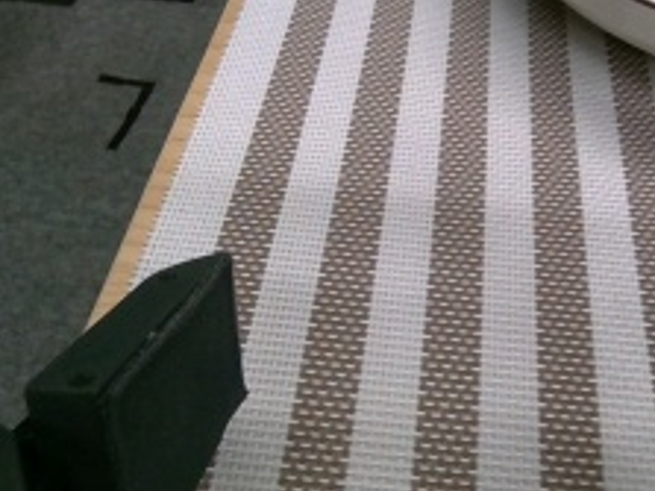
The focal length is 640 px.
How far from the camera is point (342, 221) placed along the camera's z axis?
0.14m

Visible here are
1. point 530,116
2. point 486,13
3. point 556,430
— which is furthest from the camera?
point 486,13

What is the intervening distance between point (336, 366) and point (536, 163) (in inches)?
2.77

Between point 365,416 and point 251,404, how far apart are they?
0.02 meters

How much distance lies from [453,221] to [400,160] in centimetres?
2.2

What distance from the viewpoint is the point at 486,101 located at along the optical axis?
0.535 feet

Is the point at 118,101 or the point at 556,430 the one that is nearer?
the point at 556,430

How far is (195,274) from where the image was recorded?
0.09 m

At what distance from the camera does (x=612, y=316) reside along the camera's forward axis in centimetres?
12.4

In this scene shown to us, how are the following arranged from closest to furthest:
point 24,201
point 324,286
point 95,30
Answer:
point 324,286 → point 24,201 → point 95,30

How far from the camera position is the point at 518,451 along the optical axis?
0.11 m

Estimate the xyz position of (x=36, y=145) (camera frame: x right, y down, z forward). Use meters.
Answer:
(-0.442, -0.154, 1.072)

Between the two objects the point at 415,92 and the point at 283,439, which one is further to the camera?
the point at 415,92

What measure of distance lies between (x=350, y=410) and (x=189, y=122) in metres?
0.09

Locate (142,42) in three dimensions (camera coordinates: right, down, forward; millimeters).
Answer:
(-323, -362, 1212)

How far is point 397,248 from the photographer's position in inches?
5.42

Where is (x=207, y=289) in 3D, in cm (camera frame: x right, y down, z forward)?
(-1.5, 0.6, 8.5)

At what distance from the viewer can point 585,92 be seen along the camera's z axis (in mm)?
163

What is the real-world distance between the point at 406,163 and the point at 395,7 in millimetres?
62

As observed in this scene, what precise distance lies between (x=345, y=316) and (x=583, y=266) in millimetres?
52

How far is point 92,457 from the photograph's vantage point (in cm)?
6.6

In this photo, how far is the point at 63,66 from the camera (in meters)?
1.18

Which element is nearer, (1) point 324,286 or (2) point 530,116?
(1) point 324,286
